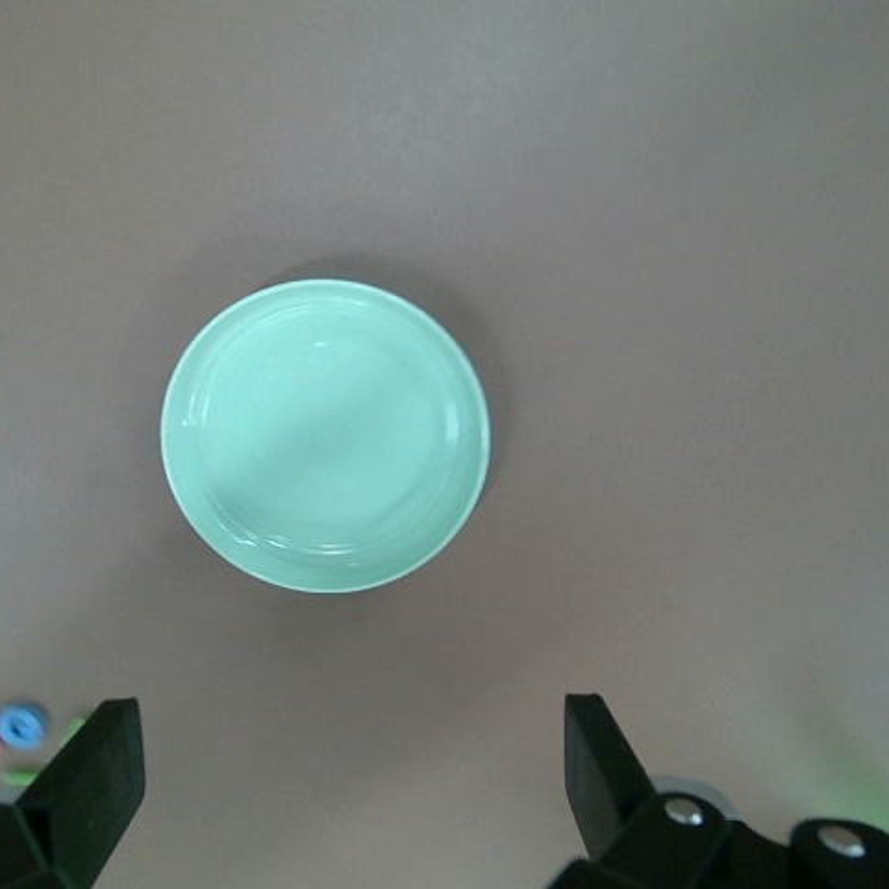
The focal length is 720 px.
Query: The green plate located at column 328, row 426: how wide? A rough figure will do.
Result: 196 mm.
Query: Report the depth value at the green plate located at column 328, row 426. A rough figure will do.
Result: 454 mm.
